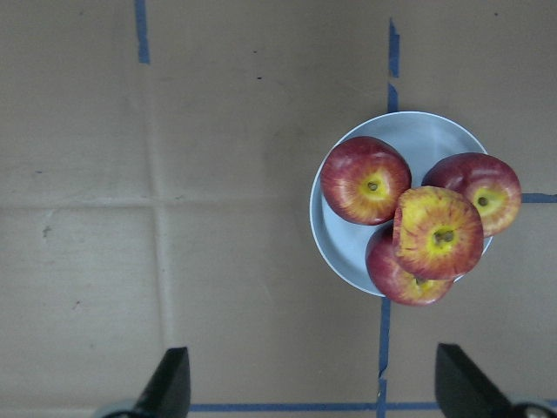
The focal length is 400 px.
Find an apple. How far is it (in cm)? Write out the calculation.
Pixel: (366, 176)
Edges: (342, 217), (384, 142)
Size in pixels = √((384 - 342)² + (217 - 142)²) = 86 px
True size ≈ 7.2 cm
Distance = focal length × true size / size in pixels = 400 × 7.2 / 86 = 33.5 cm
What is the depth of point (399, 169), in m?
0.332
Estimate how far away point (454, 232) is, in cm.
28.1
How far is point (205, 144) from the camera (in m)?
0.396
